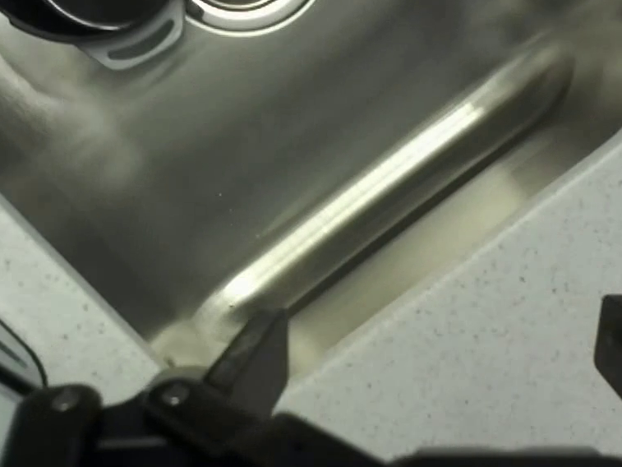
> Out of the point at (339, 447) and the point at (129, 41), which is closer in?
the point at (339, 447)
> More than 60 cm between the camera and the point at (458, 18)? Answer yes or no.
no
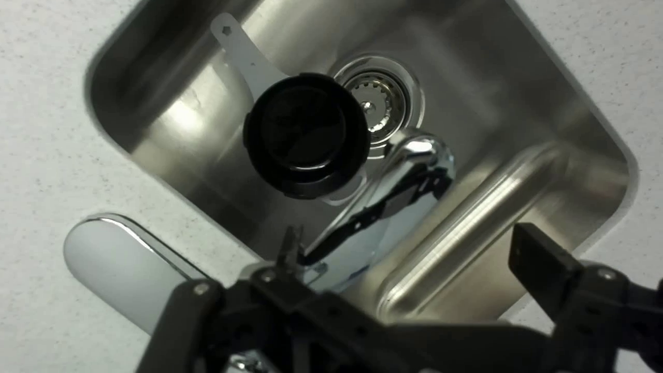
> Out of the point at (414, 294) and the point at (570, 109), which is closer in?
the point at (570, 109)
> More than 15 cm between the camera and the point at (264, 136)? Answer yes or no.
yes
